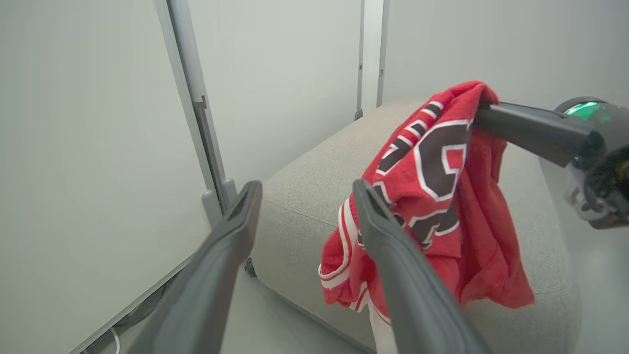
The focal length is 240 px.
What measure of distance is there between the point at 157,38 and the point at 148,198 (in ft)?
1.186

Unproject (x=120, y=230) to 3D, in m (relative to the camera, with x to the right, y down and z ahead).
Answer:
(-0.432, 0.137, 0.522)

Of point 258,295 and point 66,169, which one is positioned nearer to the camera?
point 66,169

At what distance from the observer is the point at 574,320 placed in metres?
0.267

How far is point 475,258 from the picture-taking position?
17.9 centimetres

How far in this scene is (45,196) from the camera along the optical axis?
0.402 m

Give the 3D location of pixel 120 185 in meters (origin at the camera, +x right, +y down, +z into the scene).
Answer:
(-0.417, 0.034, 0.505)

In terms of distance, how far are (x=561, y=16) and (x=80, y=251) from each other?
1620 millimetres

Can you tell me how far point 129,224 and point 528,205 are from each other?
78.8 cm

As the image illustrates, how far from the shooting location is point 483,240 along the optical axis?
0.172 meters

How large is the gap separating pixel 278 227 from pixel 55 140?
423mm

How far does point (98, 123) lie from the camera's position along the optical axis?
0.451 m

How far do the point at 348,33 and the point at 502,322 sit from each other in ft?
4.354

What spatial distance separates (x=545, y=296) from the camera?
27.3 cm

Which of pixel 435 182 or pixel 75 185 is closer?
pixel 435 182

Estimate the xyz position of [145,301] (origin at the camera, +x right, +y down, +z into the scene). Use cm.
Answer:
(-46.4, 36.0, 63.8)

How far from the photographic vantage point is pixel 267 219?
0.474 metres

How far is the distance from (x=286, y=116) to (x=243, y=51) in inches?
11.61

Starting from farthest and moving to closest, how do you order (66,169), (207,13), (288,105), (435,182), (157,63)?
1. (288,105)
2. (207,13)
3. (157,63)
4. (66,169)
5. (435,182)

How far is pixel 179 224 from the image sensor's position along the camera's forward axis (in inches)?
25.40

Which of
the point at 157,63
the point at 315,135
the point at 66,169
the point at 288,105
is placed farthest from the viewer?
the point at 315,135

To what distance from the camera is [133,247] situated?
0.553 metres

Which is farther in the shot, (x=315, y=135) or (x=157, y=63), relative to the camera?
(x=315, y=135)
